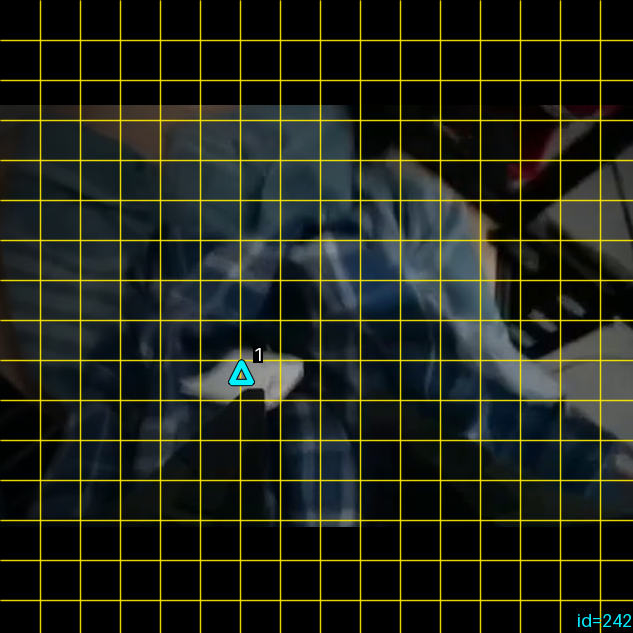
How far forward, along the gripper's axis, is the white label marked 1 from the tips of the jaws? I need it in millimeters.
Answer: 101 mm
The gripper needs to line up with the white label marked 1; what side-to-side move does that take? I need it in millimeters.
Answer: Left: 23 mm
